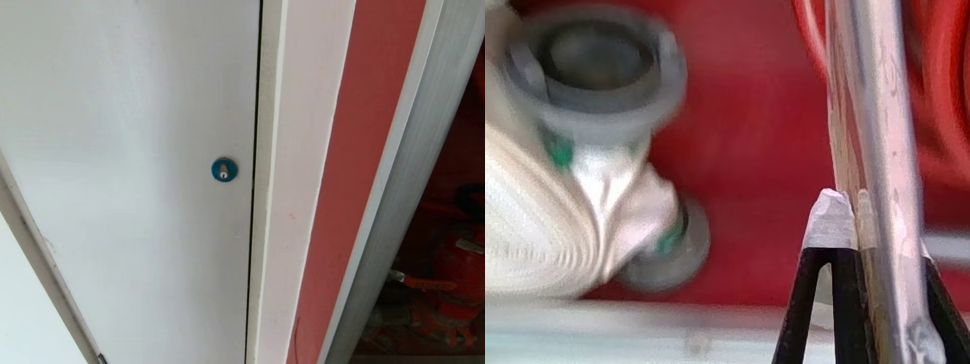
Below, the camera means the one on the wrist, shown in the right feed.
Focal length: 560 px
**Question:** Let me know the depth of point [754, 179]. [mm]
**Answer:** ~564mm

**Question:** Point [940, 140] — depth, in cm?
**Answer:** ~31.6cm

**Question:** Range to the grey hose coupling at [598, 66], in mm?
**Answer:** ~379mm

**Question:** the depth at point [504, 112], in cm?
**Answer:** ~36.3cm

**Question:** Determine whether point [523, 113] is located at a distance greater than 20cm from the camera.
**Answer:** yes

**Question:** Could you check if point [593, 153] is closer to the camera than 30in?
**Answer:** yes

